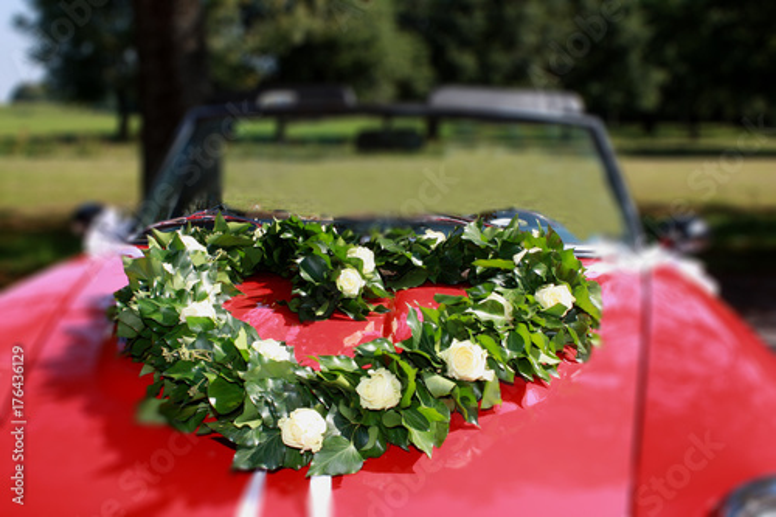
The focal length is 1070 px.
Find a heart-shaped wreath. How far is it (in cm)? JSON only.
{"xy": [381, 374], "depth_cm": 151.9}
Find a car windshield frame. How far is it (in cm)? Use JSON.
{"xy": [249, 111], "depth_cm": 276.6}
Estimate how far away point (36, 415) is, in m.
1.667
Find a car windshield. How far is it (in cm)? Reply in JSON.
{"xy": [398, 171], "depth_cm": 262.0}
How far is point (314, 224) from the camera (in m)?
1.641
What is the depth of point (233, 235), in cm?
164.8
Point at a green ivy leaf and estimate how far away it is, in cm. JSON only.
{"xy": [336, 458], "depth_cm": 149.9}
